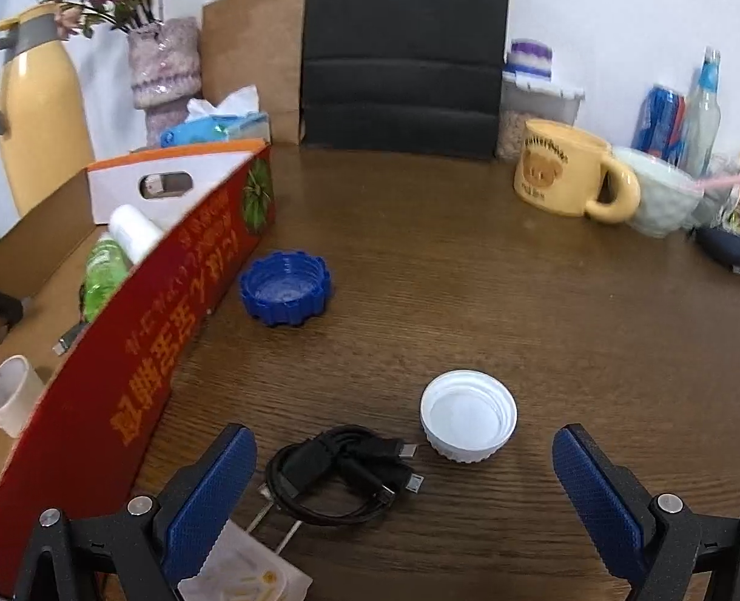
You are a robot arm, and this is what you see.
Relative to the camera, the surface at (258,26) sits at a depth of 16.8 inches.
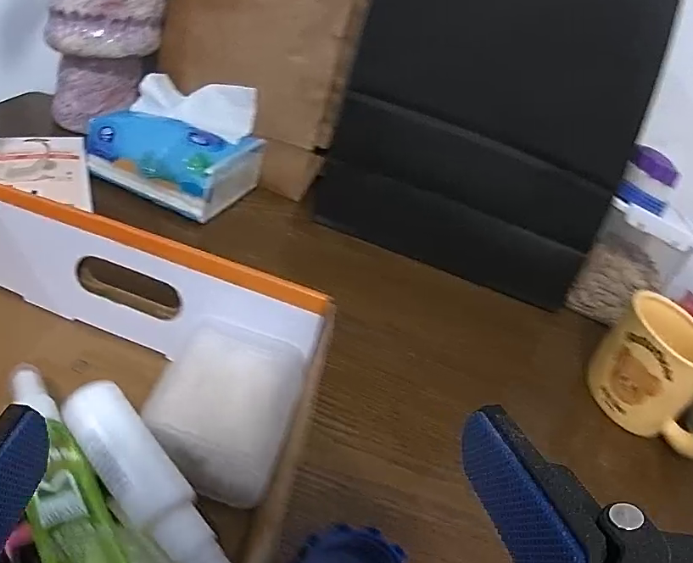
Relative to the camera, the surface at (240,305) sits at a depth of 10.6 inches.
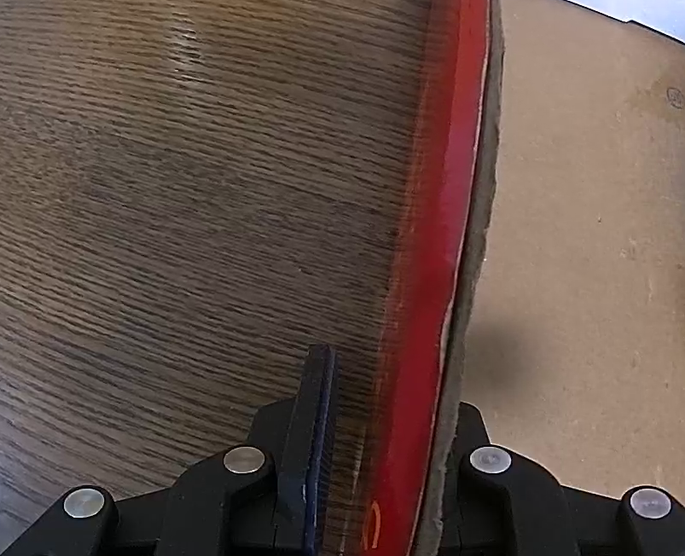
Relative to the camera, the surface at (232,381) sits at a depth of 5.1 inches.
